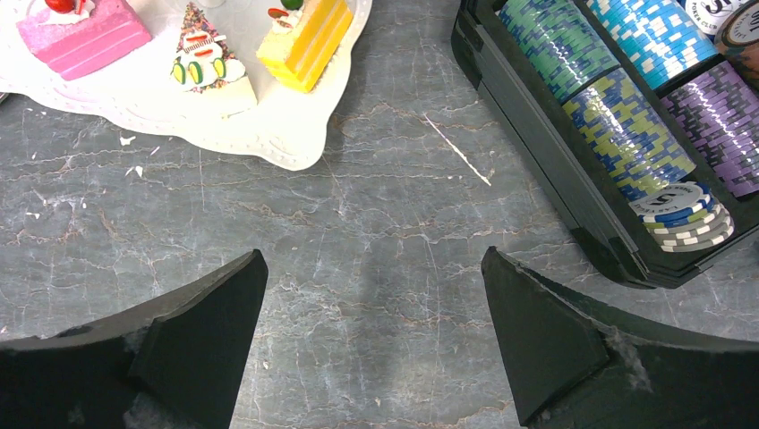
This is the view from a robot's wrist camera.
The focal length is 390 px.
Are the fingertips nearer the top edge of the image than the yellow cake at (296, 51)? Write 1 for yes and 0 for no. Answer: 0
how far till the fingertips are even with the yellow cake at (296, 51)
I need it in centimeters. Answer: 15.0
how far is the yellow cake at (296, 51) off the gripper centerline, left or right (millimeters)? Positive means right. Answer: -49
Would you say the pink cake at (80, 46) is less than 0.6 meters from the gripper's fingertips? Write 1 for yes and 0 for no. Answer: 1
